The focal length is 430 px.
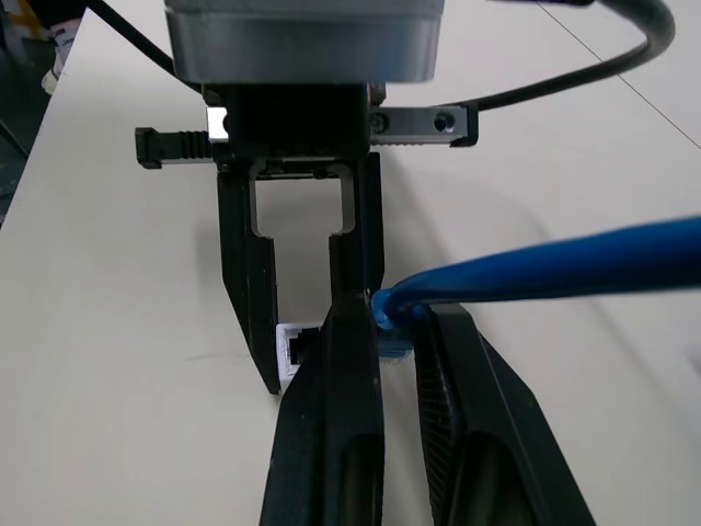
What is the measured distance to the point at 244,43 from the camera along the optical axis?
0.247 ft

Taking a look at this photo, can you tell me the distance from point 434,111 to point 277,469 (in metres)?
0.104

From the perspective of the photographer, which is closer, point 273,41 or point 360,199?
point 273,41

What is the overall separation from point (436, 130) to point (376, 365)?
0.268 ft

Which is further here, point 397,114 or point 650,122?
point 650,122

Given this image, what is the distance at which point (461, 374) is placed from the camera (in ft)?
0.217

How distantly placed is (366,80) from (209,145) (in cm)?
6.5

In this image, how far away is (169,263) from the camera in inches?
7.31

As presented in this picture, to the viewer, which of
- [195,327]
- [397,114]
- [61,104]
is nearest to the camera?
[397,114]

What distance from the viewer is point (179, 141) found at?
0.127 metres

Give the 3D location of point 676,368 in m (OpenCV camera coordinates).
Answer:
(0.143, 0.045, 0.184)

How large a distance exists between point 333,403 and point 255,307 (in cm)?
7.1

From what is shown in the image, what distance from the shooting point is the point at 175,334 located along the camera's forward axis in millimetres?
167

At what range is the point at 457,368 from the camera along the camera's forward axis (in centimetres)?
6.7

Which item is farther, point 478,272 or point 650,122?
point 650,122

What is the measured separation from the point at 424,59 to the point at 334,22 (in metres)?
0.018

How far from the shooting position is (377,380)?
0.217 feet

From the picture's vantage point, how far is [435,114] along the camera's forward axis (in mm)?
125

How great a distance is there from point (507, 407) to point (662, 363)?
0.167m

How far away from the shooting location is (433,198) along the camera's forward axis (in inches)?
8.87

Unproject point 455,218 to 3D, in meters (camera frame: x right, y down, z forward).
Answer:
(0.056, -0.023, 0.219)

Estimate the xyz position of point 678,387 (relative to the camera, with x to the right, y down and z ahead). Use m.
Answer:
(0.140, 0.052, 0.179)

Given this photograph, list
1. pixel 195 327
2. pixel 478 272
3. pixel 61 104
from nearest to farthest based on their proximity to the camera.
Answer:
pixel 478 272 → pixel 195 327 → pixel 61 104
